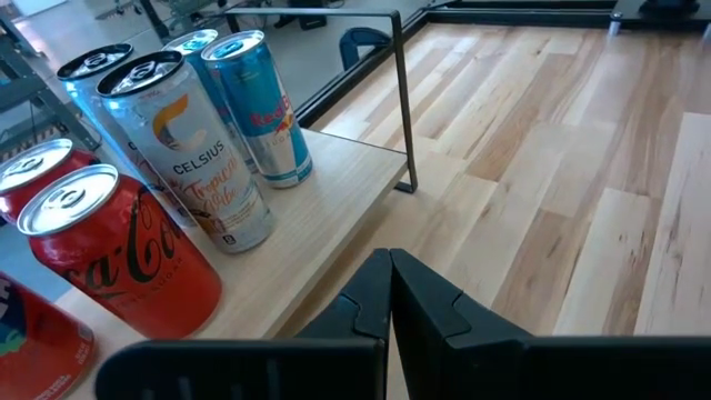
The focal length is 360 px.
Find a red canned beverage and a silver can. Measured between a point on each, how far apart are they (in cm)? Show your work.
Red canned beverage: at (109, 240), depth ≈ 19.1 cm
Silver can: at (157, 100), depth ≈ 20.7 cm
Difference across the image ≈ 8.1 cm
Depth difference = 20.7 − 19.1 = 1.6 cm
Total distance = √(difference across the image² + depth difference²) = √(8.1² + 1.6²) = 8.3 cm
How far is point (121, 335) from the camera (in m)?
0.274
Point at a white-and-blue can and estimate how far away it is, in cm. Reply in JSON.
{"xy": [238, 60], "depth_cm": 27.0}
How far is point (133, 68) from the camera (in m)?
0.231
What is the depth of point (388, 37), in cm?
61.6
